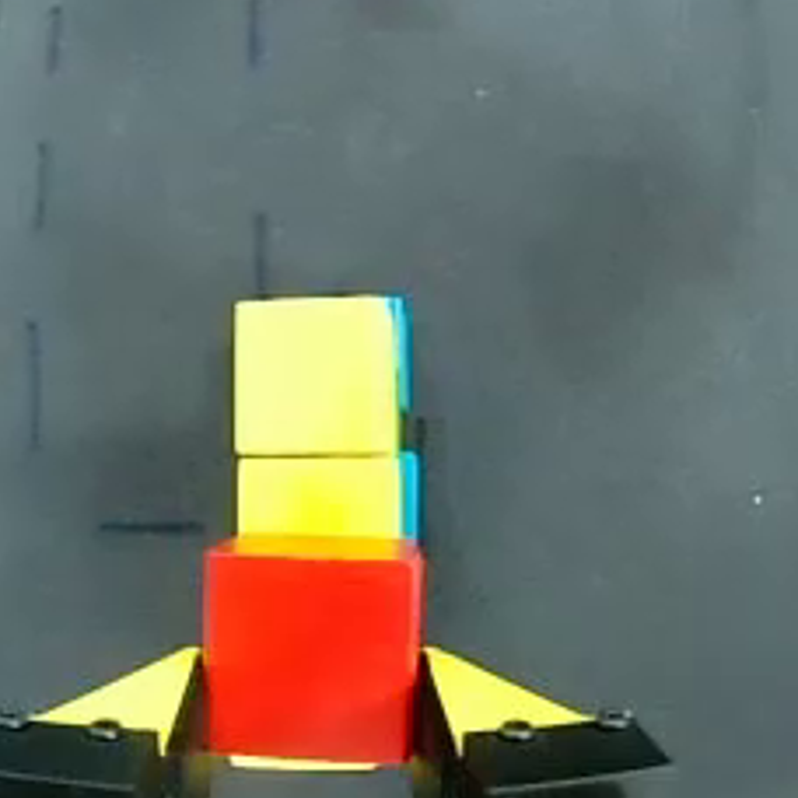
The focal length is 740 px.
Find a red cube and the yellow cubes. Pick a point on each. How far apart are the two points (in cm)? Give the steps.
Red cube: at (309, 645), depth ≈ 10.8 cm
Yellow cubes: at (316, 376), depth ≈ 14.2 cm
Difference across the image ≈ 4.2 cm
Depth difference = 14.2 - 10.8 = 3.4 cm
Straight-line distance = √(difference across the image² + depth difference²) = √(4.2² + 3.4²) = 5.4 cm
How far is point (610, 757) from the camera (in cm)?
7.6
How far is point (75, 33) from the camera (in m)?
0.265
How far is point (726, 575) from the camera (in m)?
0.203
